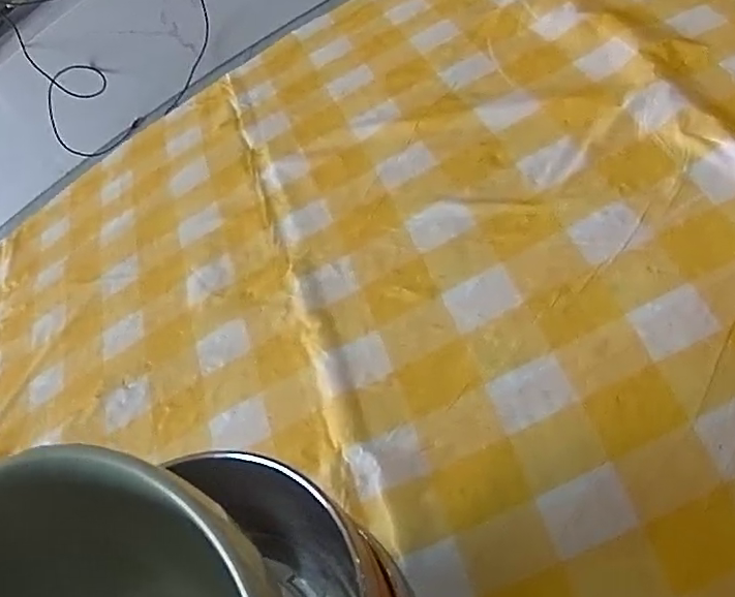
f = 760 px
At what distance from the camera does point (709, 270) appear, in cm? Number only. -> 29.5
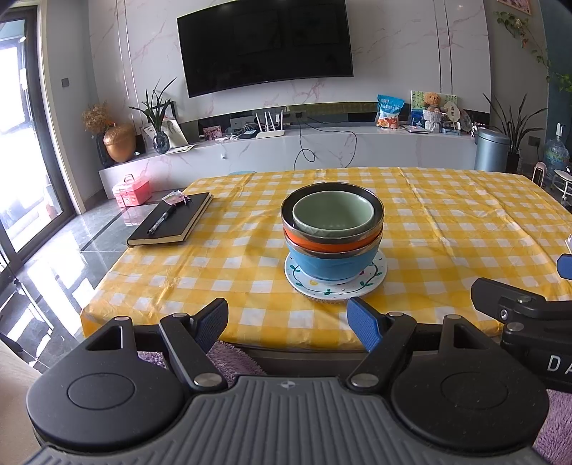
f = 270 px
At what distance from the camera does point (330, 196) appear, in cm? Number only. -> 35.2
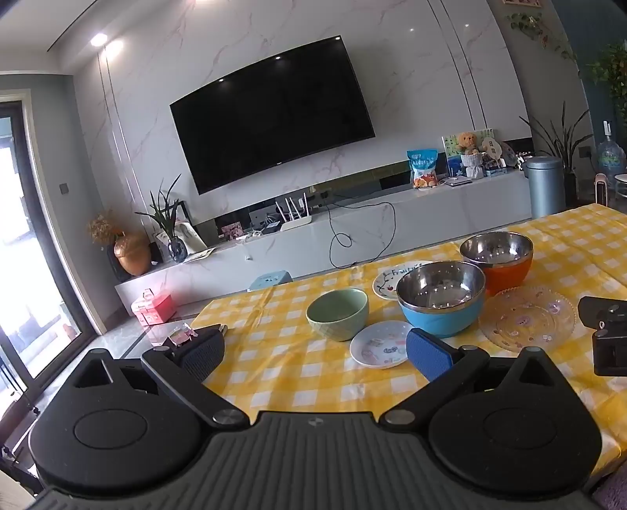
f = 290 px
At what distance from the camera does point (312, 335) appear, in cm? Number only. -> 48.2
